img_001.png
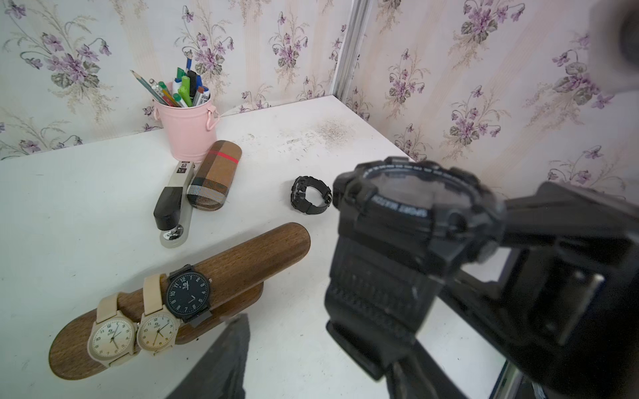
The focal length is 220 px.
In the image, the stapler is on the left.
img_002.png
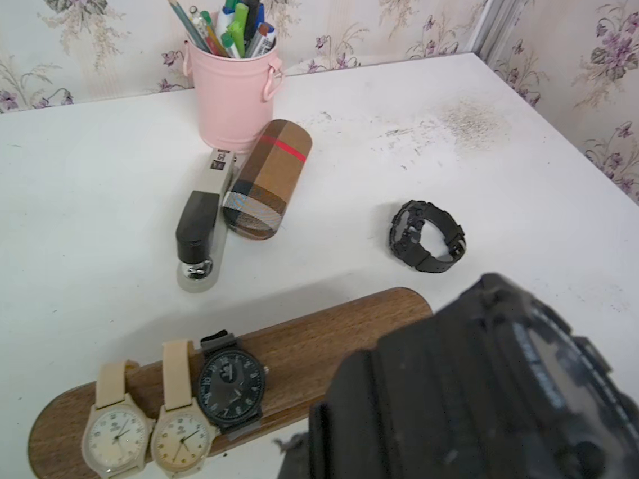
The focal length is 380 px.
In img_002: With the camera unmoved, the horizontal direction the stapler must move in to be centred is right.
